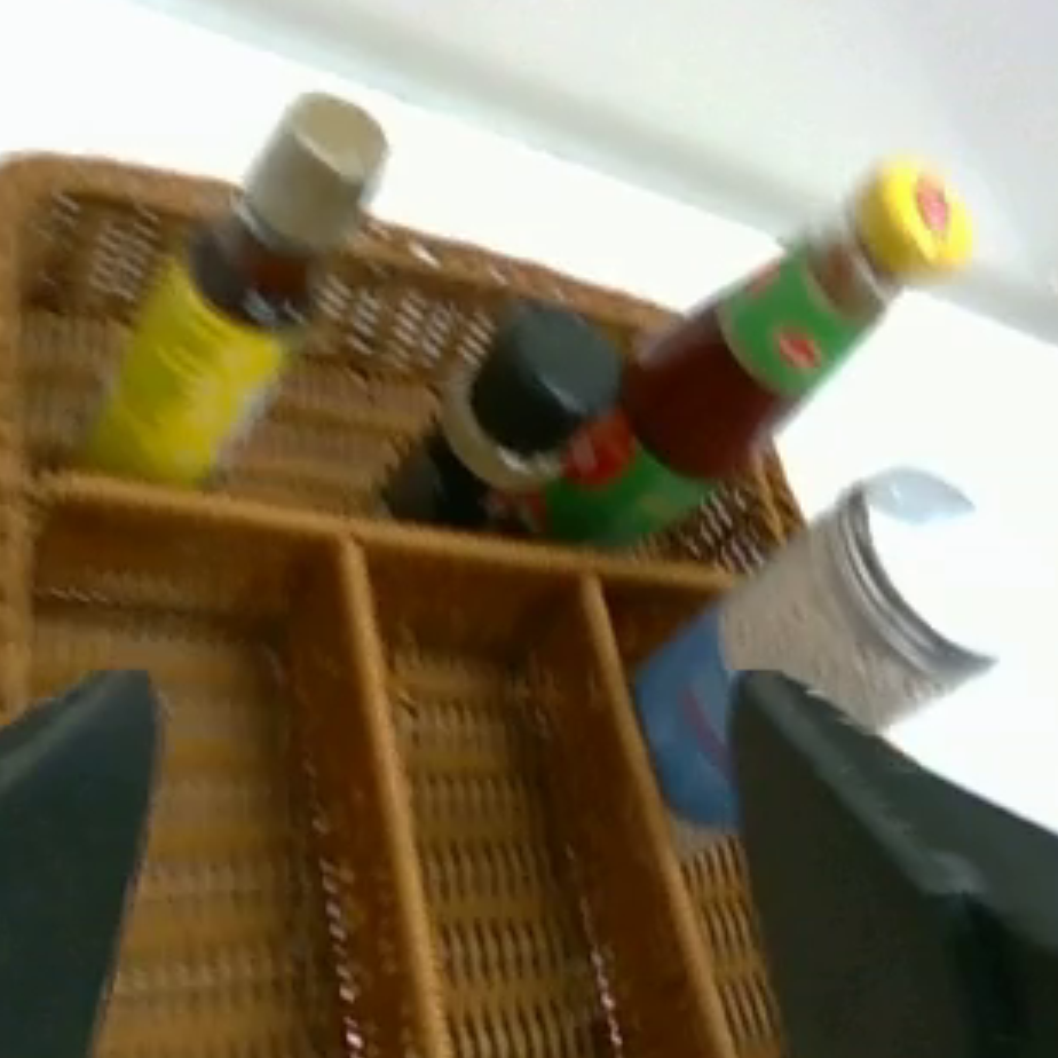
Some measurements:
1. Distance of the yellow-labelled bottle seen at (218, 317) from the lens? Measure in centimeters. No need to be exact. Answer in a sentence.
The estimated depth of the yellow-labelled bottle seen at (218, 317) from the camera is 33 cm.
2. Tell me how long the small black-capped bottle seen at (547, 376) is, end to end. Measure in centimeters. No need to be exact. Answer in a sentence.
The overall length of the small black-capped bottle seen at (547, 376) works out to 8 cm.
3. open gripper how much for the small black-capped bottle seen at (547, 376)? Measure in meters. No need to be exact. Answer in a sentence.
The width across the small black-capped bottle seen at (547, 376) works out to 0.04 m.
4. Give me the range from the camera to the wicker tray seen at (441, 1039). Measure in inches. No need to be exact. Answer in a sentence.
Looking through the camera, the wicker tray seen at (441, 1039) is about 12 in away.
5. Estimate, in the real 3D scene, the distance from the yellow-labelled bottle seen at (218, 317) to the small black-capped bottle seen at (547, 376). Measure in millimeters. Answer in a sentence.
A string stretched from the yellow-labelled bottle seen at (218, 317) to the small black-capped bottle seen at (547, 376) would measure 93 mm.
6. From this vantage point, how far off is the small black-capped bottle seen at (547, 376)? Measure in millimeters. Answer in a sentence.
Looking through the camera, the small black-capped bottle seen at (547, 376) is about 370 mm away.
